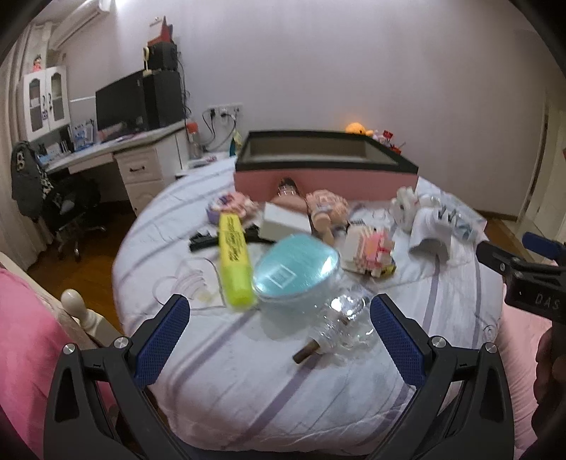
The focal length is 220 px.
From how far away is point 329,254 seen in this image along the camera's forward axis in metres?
0.16

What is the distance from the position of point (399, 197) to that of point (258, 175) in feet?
0.61

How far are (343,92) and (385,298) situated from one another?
153.3 cm

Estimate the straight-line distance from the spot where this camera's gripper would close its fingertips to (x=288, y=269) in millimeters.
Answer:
27

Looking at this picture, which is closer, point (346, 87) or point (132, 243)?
point (132, 243)

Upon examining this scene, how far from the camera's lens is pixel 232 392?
0.352 ft

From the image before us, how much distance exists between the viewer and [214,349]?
0.433ft

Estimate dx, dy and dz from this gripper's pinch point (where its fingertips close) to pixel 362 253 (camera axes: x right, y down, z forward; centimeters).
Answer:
(7.1, -1.7, 4.2)

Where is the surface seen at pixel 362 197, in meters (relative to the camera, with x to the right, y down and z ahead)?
(0.126, -0.052, 0.305)

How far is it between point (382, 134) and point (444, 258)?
1.48 metres

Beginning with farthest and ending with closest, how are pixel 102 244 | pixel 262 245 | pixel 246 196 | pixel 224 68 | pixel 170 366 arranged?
pixel 102 244
pixel 224 68
pixel 246 196
pixel 262 245
pixel 170 366

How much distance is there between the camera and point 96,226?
1380 millimetres

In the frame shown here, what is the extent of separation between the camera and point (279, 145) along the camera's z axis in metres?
0.47

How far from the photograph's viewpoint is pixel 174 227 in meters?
0.25

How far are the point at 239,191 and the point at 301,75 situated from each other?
4.331 ft

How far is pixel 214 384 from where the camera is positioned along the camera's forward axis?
0.365 feet

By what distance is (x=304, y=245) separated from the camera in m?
0.17

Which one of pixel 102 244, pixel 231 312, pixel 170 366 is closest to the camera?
pixel 170 366

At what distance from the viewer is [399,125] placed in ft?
4.23

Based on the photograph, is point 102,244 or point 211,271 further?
point 102,244

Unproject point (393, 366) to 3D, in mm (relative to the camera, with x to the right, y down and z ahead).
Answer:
(80, 93, 114)

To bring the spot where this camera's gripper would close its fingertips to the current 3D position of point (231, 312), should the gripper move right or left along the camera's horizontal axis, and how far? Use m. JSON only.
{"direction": "left", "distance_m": 0.036}

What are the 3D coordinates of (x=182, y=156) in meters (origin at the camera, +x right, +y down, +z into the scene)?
(-0.624, -0.500, 1.266)

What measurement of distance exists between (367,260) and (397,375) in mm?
95

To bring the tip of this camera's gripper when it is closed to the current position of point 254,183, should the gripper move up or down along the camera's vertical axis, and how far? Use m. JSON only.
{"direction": "up", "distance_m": 0.101}

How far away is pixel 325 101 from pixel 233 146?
2.272 feet
